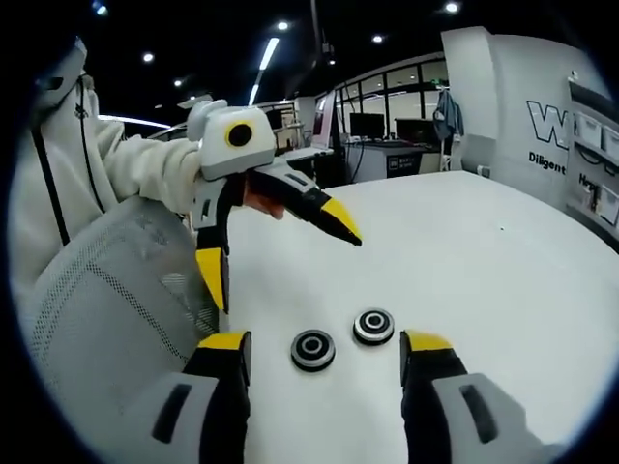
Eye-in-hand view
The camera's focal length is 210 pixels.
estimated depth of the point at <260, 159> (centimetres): 18.4
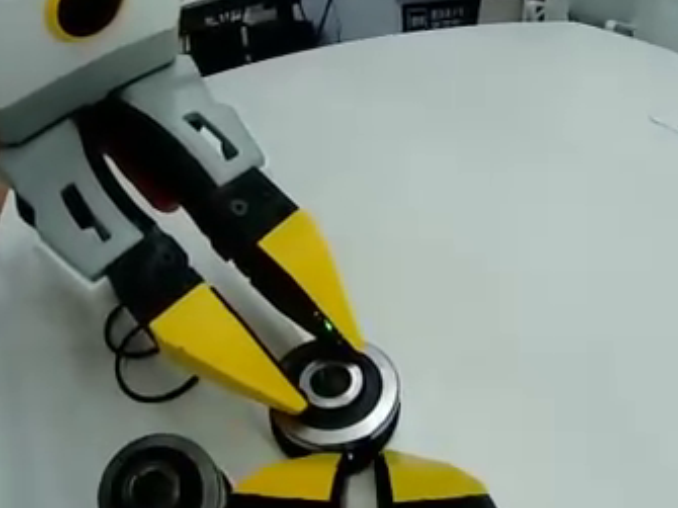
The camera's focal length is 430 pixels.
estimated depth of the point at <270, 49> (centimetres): 255.1
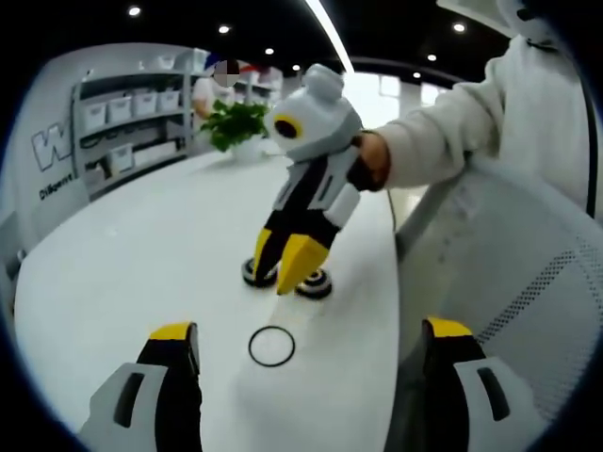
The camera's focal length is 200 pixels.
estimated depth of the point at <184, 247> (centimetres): 28.6
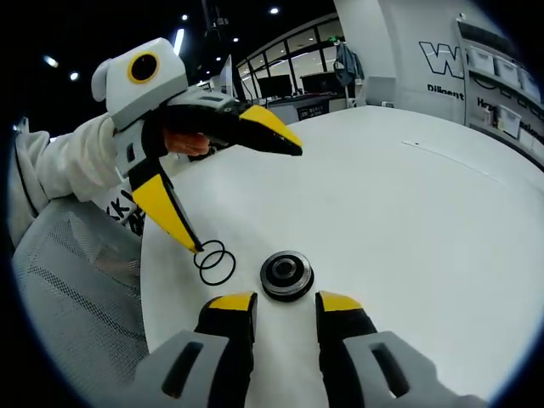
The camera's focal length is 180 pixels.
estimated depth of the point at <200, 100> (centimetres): 11.6
